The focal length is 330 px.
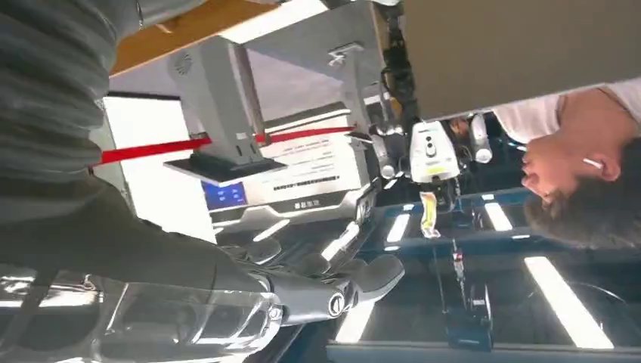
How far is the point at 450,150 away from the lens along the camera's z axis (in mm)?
1924

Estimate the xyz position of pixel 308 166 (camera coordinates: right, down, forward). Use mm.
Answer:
(-278, -367, 7039)

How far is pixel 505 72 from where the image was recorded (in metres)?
0.259

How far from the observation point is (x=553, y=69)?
0.245 m

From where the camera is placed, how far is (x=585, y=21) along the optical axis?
0.782 feet

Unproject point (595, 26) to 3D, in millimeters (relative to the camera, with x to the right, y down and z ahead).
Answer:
(199, -114, 236)

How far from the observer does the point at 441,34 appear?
11.11 inches

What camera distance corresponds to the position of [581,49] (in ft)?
0.784

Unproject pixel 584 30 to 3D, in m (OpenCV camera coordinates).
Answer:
(0.194, -0.113, 0.238)

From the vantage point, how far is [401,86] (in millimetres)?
2002

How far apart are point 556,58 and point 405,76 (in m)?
1.880

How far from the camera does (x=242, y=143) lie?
4.516 ft

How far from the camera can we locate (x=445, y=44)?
28.0cm

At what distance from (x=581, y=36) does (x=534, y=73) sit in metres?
0.038

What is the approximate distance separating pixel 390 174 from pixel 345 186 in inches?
193.98
